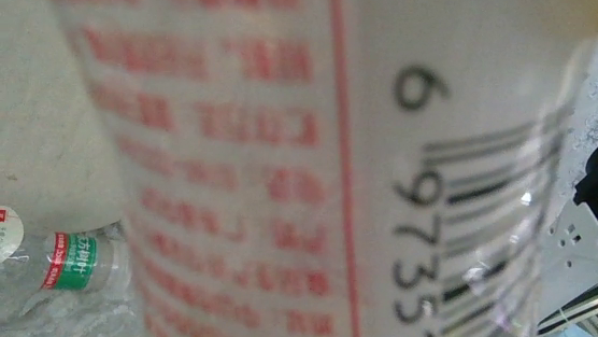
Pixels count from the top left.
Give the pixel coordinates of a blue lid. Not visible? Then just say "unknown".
unknown
Give the pixel coordinates of a bottle. Not visible? Then just say "unknown".
(324,200)
Let me know the length of the green label at (75,258). Not visible? Then just say "unknown".
I'd guess 3.9 cm.
